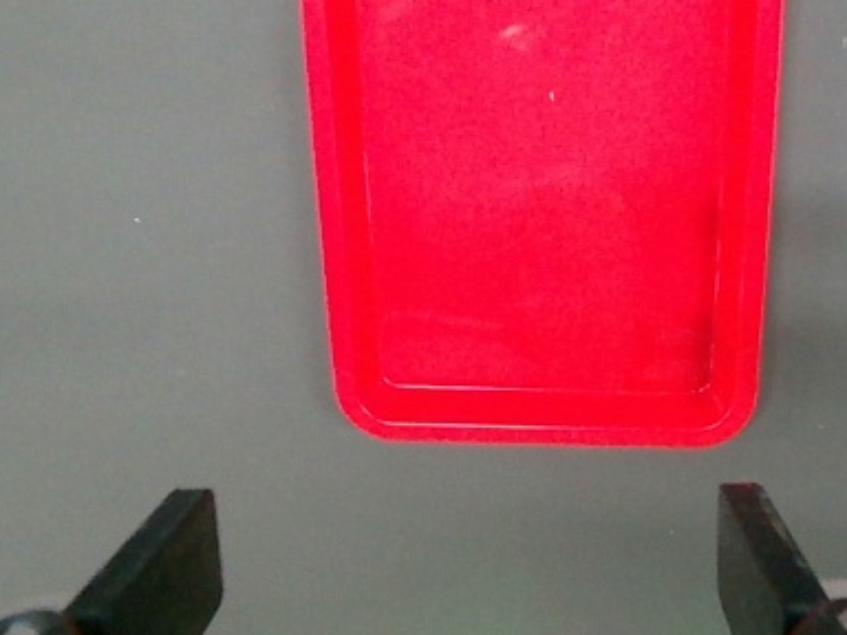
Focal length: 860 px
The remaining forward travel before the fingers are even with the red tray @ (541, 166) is 0.364m.
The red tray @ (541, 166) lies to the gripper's right.
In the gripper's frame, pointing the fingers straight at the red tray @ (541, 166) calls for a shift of 0.020m right and 0.063m up.
